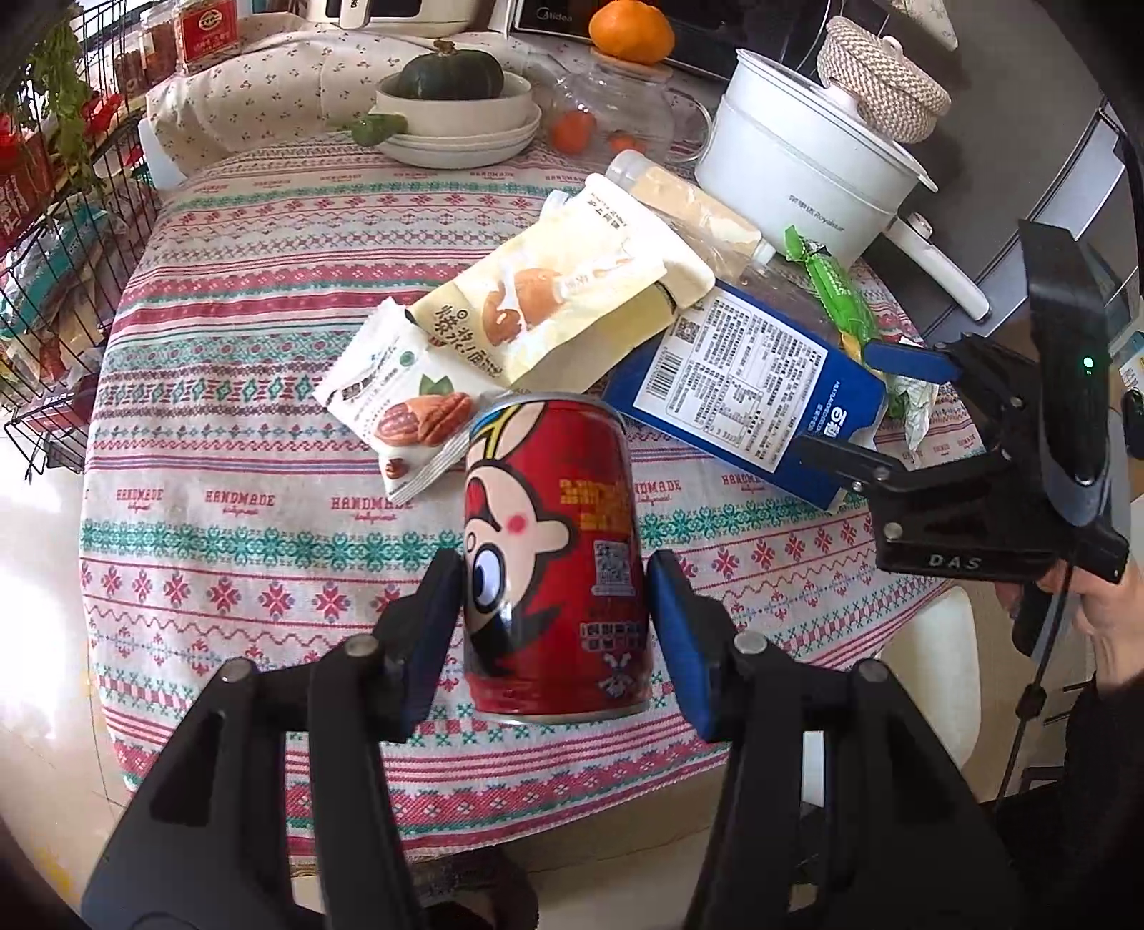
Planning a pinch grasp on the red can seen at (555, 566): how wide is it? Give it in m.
0.045

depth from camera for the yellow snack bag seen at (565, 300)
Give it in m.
0.207

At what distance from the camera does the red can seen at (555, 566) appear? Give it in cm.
9.7

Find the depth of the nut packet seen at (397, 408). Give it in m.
0.174

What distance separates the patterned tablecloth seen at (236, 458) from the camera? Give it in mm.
182

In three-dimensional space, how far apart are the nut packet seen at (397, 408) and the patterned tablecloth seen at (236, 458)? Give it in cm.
10.0

